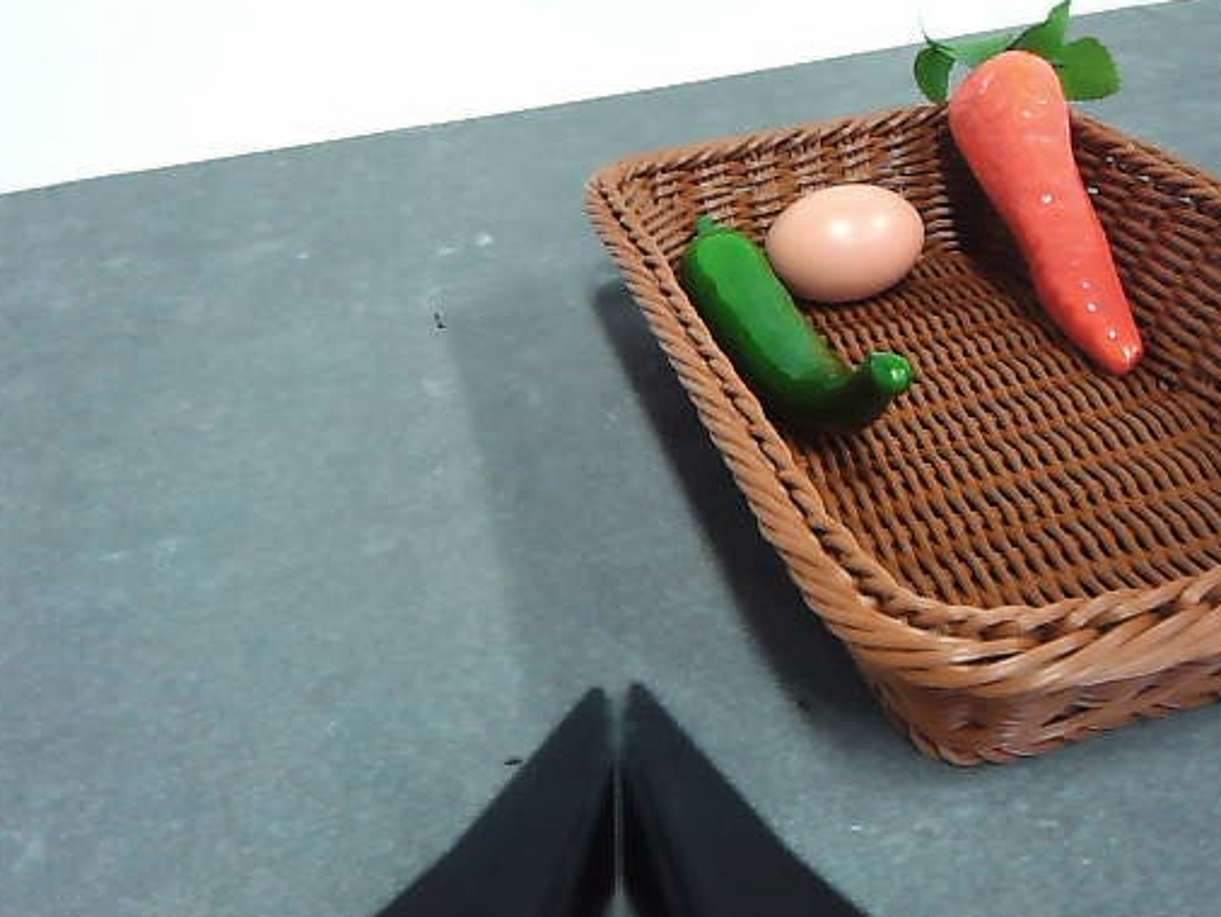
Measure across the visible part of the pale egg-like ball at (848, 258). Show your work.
Real size ≈ 4.5 cm
Edge pixels: (835, 186), (856, 300)
Size in pixels = √((856 - 835)² + (300 - 186)²) = 116 px
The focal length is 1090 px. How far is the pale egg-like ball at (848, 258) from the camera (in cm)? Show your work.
Distance from the camera = focal length × real size / size in pixels = 1090 × 4.5 / 116 = 42.3 cm
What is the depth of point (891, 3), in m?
0.750
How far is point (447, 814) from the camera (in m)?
0.265
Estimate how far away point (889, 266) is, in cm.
41.2
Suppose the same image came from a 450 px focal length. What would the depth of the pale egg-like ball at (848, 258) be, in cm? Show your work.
Distance from the camera = focal length × real size / size in pixels = 450 × 4.5 / 116 = 17.5 cm
